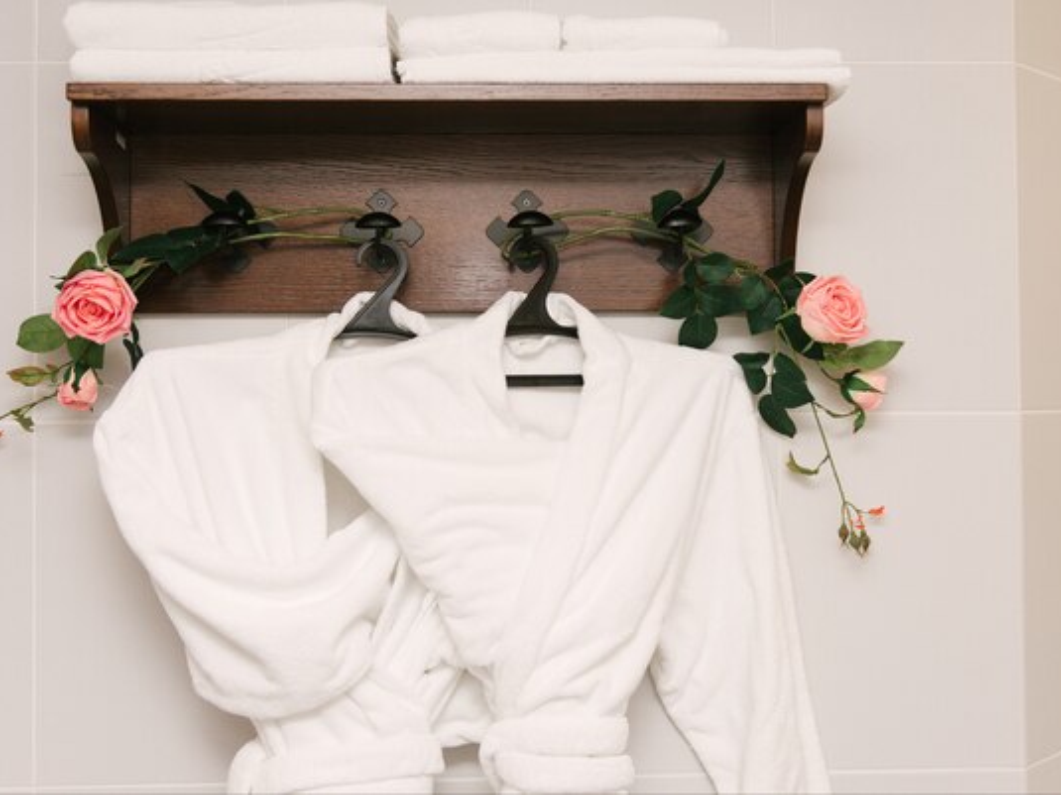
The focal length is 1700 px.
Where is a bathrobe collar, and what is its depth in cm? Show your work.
Pixel: (568, 478)
Endpoints: (512, 712), (568, 296)
Apparent size = √((568 − 512)² + (712 − 296)²) = 420 px
Physical size ≈ 38.4 cm
Distance = focal length × physical size ÷ apparent size = 1700 × 38.4 ÷ 420 = 155.4 cm
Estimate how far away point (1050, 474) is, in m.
1.731
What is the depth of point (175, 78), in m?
1.550
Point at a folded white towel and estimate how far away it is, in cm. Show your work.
Pixel: (635, 68)
Endpoints: (397, 68), (845, 68)
Apparent size = 845 − 397 = 448 px
Physical size ≈ 41.3 cm
Distance = focal length × physical size ÷ apparent size = 1700 × 41.3 ÷ 448 = 156.7 cm
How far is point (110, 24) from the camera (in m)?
1.559
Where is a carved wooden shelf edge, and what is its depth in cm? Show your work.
Pixel: (443, 179)
Endpoints: (92, 179), (806, 173)
Apparent size = √((806 − 92)² + (179 − 173)²) = 714 px
Physical size ≈ 70.6 cm
Distance = focal length × physical size ÷ apparent size = 1700 × 70.6 ÷ 714 = 168.1 cm
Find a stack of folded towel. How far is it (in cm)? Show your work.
Pixel: (595, 52)
Endpoints: (401, 44), (845, 68)
Apparent size = √((845 − 401)² + (68 − 44)²) = 445 px
Physical size ≈ 41.2 cm
Distance = focal length × physical size ÷ apparent size = 1700 × 41.2 ÷ 445 = 157.4 cm
